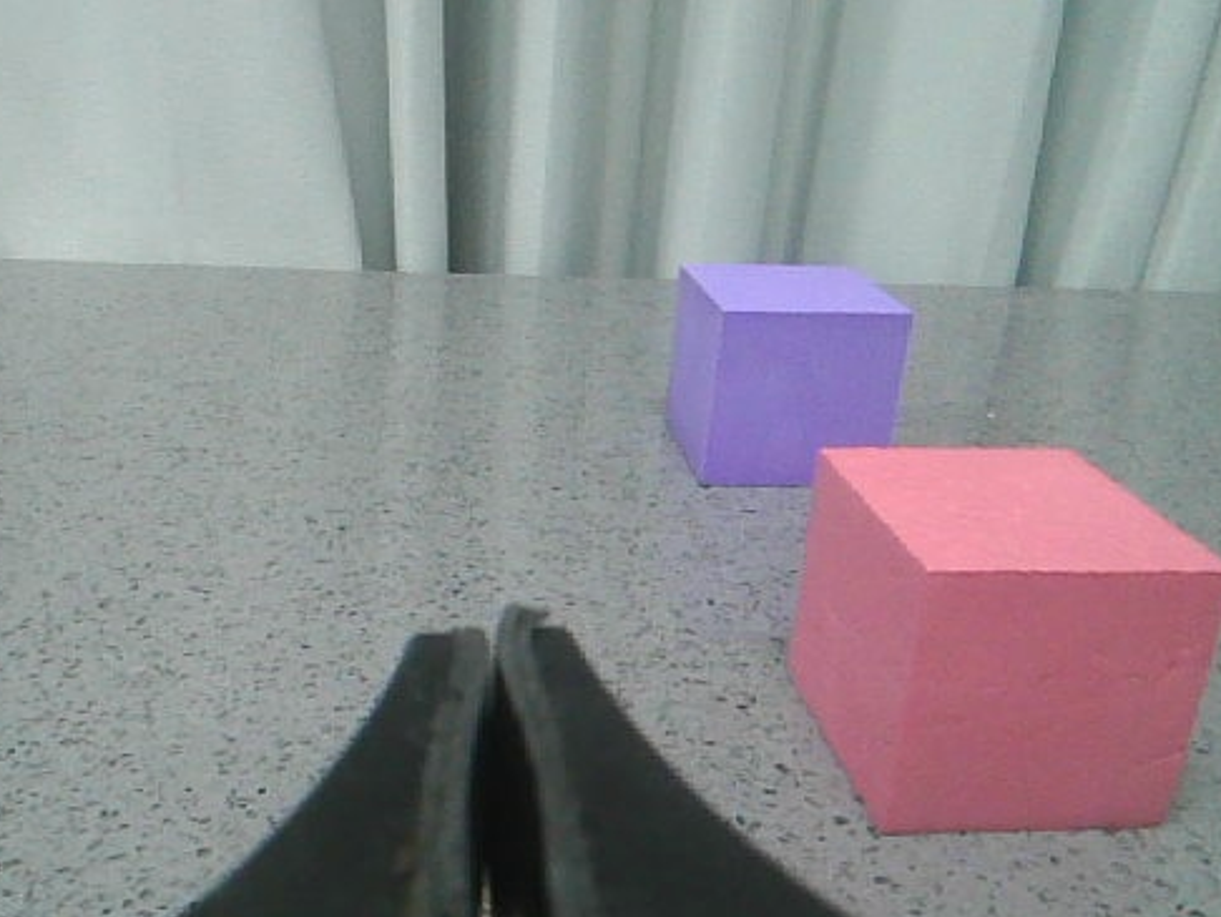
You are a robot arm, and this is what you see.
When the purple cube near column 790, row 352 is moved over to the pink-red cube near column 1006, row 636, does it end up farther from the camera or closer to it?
closer
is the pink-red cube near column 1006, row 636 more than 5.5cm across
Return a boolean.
true
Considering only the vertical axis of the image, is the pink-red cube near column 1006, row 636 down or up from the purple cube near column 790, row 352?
down
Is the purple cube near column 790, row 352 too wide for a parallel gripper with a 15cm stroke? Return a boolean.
false
